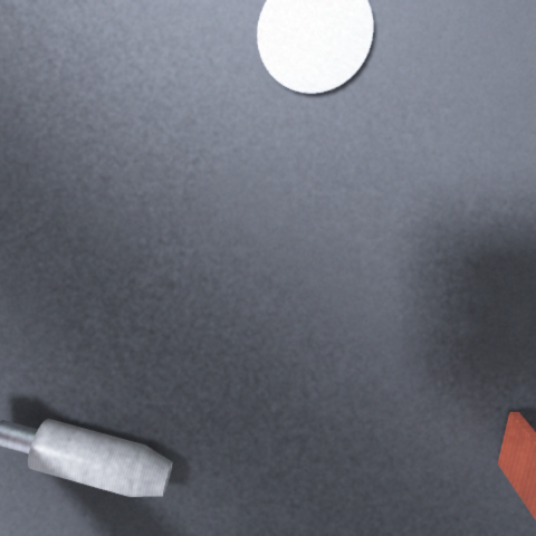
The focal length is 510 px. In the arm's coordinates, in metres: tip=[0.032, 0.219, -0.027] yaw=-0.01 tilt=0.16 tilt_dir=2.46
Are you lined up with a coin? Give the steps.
Coin: pixel (314, 41)
Where the gripper would land: (237, 412)
Gap right in the image ≈ 0.014 m
Gap up in the image ≈ 0.075 m
Image right, in the arm's axes = (cos(yaw), sin(yaw)) = (cos(-0.01), sin(-0.01)) = (1.000, -0.010)
Image up, in the arm's axes = (-sin(yaw), cos(yaw)) = (0.010, 1.000)
Move = gap right · image right + gap up · image up = 0.014 · (1.000, -0.010) + 0.075 · (0.010, 1.000) = (0.015, 0.075) m
Target = tip + move = (0.032, 0.219) + (0.015, 0.075) = (0.047, 0.294) m
Distance to move = √(0.015² + 0.075²) = 0.076 m
Lined up (within 0.02 m)? 0.076 ≥ 0.02, so no
